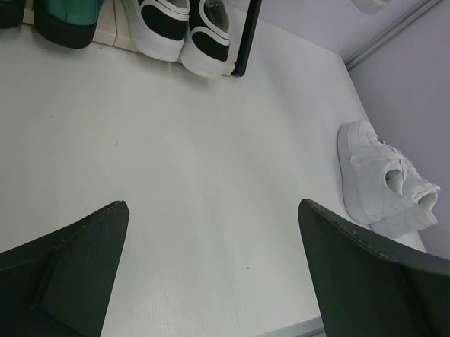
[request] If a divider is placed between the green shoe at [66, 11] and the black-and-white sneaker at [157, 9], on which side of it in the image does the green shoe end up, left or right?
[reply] left
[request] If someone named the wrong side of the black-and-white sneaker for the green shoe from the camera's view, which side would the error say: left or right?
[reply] right
